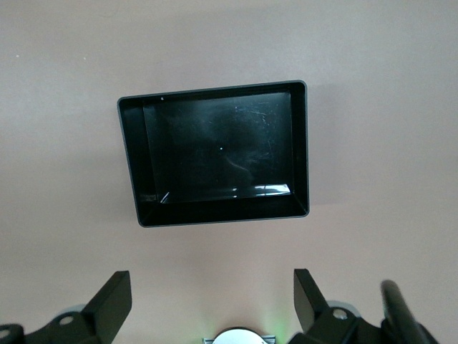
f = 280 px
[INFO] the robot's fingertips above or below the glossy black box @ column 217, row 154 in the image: below
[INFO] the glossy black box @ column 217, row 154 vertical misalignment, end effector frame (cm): up: 5
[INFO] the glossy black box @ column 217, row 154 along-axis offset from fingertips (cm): 43
